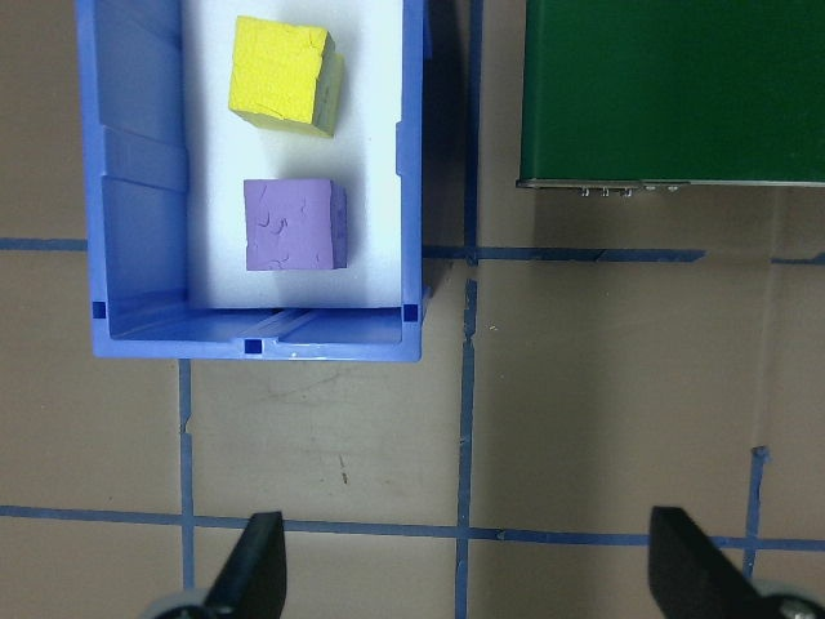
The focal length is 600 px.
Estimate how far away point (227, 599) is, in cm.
10.8
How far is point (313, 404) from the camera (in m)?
0.504
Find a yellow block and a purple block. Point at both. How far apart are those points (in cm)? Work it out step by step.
Yellow block: at (282, 74), depth ≈ 38.3 cm
Purple block: at (295, 225), depth ≈ 39.6 cm
Gap in the image plane ≈ 9.5 cm
Depth gap = 39.6 − 38.3 = 1.3 cm
Straight-line distance = √(gap in the image plane² + depth gap²) = √(9.5² + 1.3²) = 9.6 cm
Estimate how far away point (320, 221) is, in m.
0.395
